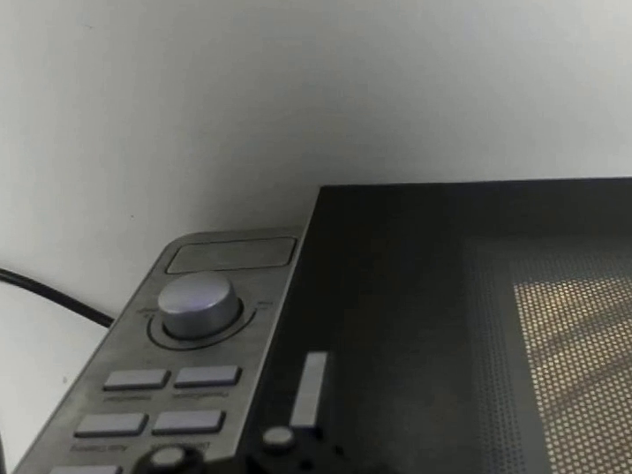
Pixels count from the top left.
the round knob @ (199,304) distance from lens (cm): 24
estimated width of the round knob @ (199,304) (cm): 3
